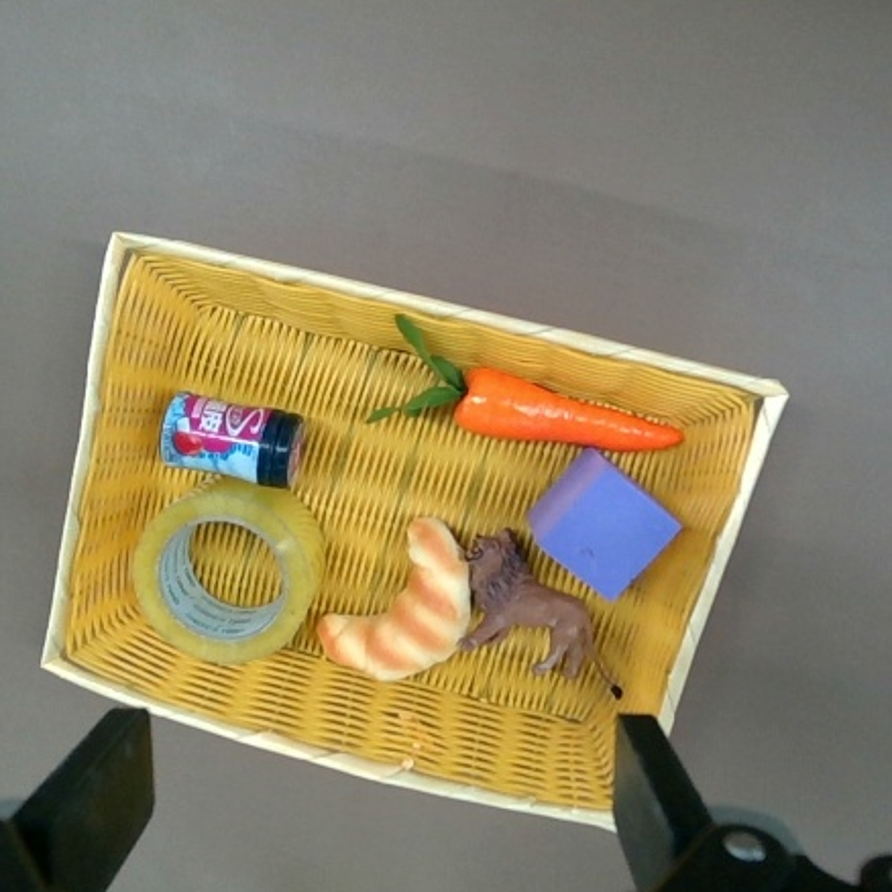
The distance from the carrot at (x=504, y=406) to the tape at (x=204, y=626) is 23.8 centimetres.
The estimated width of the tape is 11.4 centimetres.
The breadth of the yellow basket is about 38.1 centimetres.
